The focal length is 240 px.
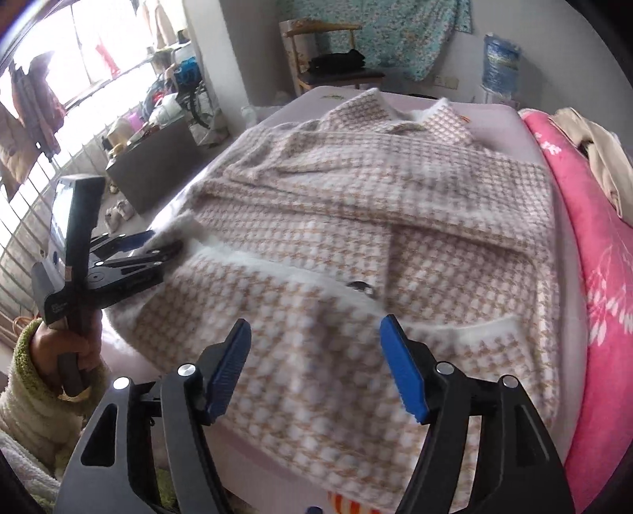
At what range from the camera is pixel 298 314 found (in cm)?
16.0

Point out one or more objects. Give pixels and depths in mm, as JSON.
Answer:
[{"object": "houndstooth coat", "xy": [356, 221], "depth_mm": 223}]

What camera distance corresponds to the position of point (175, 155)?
1141 millimetres

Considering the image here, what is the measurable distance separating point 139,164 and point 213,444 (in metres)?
1.42

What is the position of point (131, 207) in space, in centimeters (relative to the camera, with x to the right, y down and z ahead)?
(-118.3, -35.5, 123.7)

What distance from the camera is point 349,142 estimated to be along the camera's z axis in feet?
0.93

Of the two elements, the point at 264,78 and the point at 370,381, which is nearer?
the point at 370,381

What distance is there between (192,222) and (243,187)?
2.87 inches

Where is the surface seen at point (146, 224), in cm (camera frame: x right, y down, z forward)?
(-96.1, -21.5, 115.4)

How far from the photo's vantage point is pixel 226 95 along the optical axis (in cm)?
129.0

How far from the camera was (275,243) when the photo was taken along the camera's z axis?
0.23m

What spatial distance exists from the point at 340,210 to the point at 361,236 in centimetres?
3.3

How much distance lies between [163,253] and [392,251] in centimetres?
22.7

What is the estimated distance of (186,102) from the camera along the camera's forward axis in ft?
4.64

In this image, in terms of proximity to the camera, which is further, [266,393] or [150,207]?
[150,207]

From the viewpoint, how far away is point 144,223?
1.17m

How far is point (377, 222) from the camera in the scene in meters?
0.22

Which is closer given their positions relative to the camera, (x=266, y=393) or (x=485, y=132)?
(x=266, y=393)
